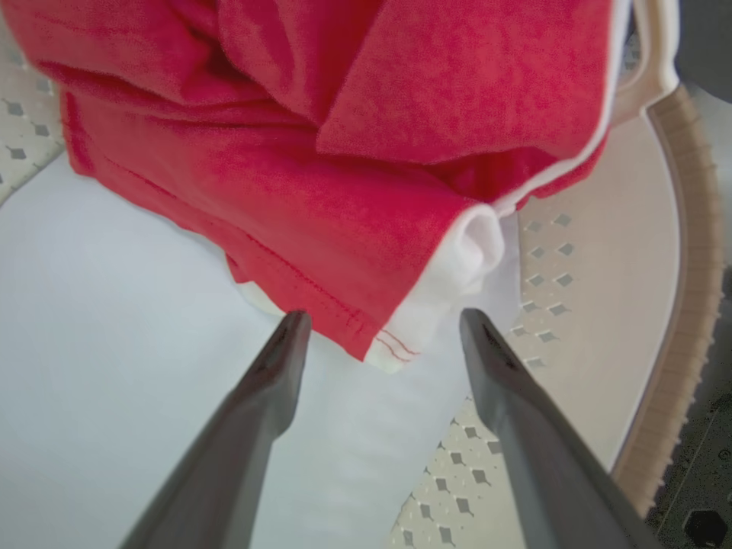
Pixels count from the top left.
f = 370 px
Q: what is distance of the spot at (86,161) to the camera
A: From where the picture was taken, the spot at (86,161) is about 15.6 centimeters away.
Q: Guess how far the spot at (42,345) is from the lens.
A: The camera is separated from the spot at (42,345) by 15.0 centimeters.
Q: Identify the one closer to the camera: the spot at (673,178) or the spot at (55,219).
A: The spot at (673,178) and the spot at (55,219) differ in depth, and the closer of them is the spot at (673,178).
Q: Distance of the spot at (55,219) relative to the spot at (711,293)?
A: Measured point to point, the spot at (711,293) and the spot at (55,219) are 23.5 centimeters apart.
